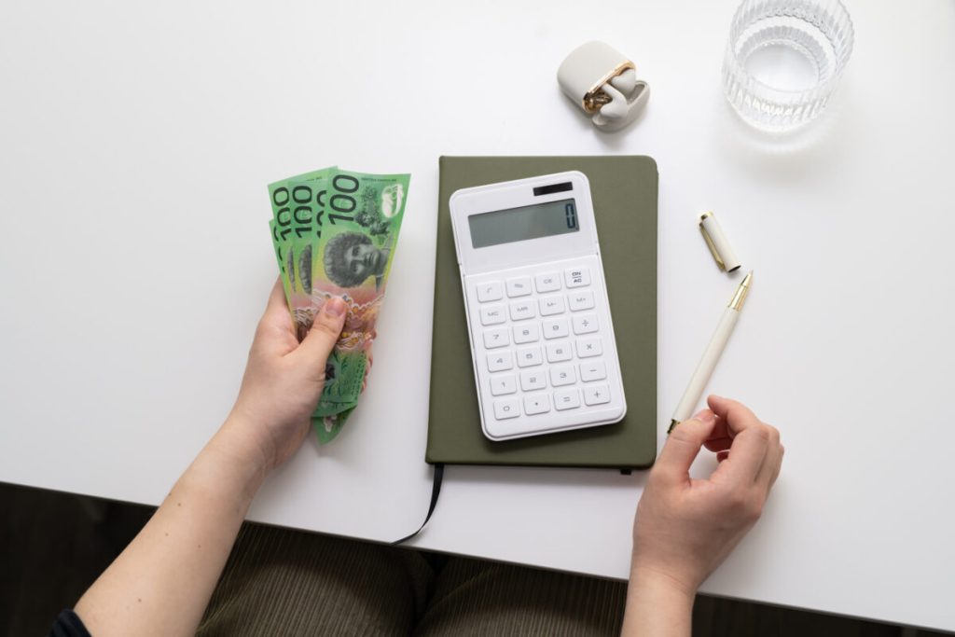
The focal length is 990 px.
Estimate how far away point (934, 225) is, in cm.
67.3
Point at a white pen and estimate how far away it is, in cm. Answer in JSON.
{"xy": [711, 354], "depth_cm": 65.4}
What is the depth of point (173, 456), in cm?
67.9
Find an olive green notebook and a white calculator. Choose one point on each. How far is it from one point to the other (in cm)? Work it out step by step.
Olive green notebook: at (626, 309), depth ≈ 66.8 cm
White calculator: at (537, 307), depth ≈ 66.5 cm
Gap in the image plane ≈ 6.0 cm
Depth gap = 66.8 − 66.5 = 0.3 cm
Distance = √(gap in the image plane² + depth gap²) = √(6.0² + 0.3²) = 6.0 cm
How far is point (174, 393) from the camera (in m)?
0.691
